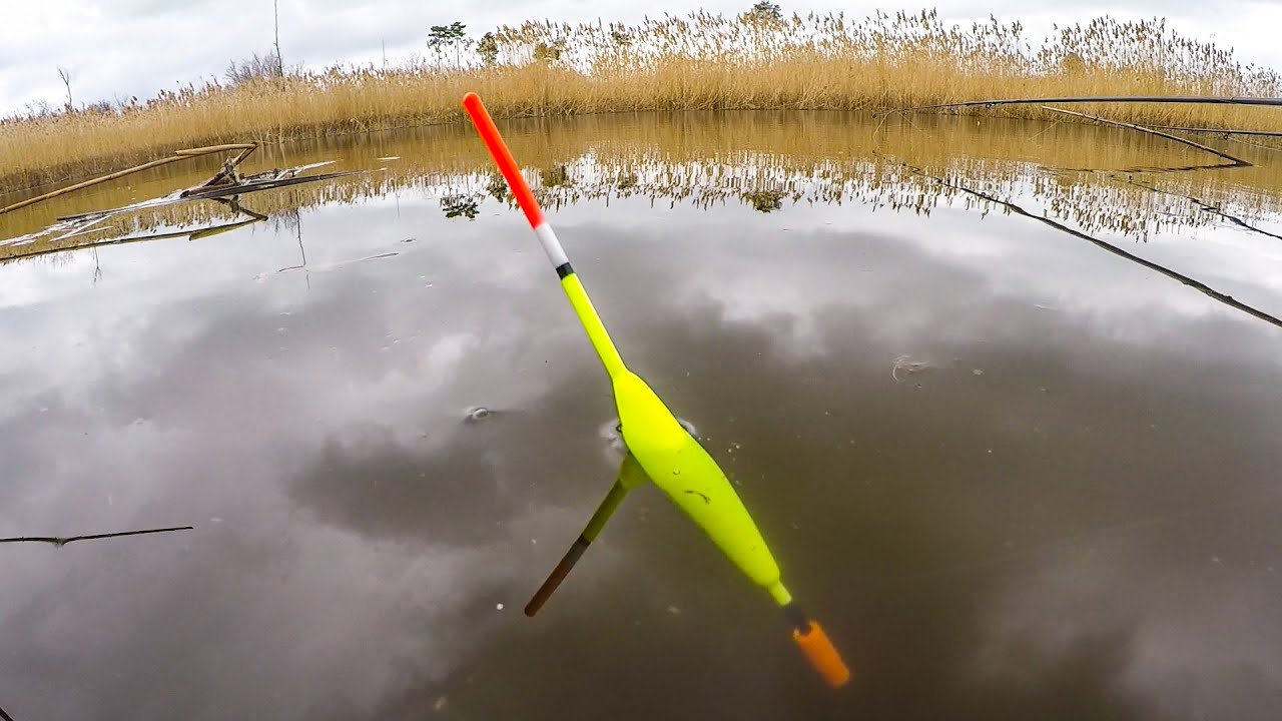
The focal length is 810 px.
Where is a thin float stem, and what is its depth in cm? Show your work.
Pixel: (545, 236)
Opposite edges: (468, 95), (619, 373)
Size in pixels = √((619 − 468)² + (373 − 95)²) = 316 px
Physical size ≈ 9.5 cm
Distance = focal length × physical size / size in pixels = 810 × 9.5 / 316 = 24.4 cm
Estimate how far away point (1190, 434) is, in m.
0.239
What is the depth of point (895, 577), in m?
0.191
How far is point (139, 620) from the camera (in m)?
0.196
